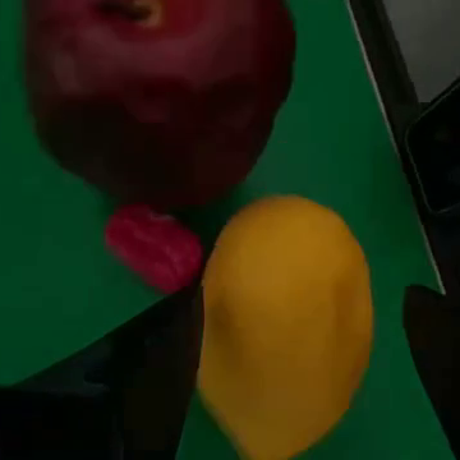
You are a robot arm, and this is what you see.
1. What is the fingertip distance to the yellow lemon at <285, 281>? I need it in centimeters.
~0.9 centimeters
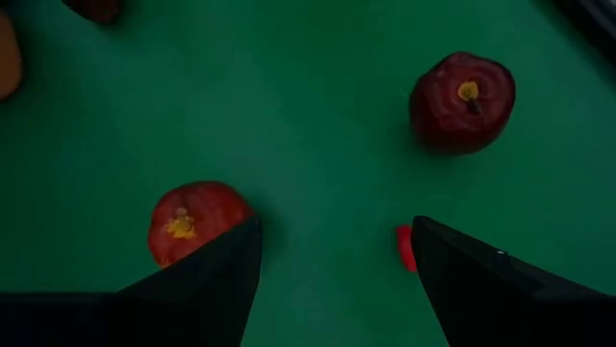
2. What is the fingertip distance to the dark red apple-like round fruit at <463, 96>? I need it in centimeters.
~14.9 centimeters
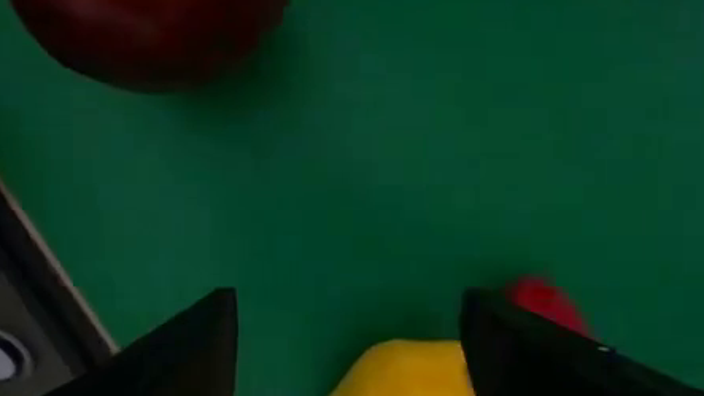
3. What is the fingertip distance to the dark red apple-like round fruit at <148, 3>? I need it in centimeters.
~8.5 centimeters
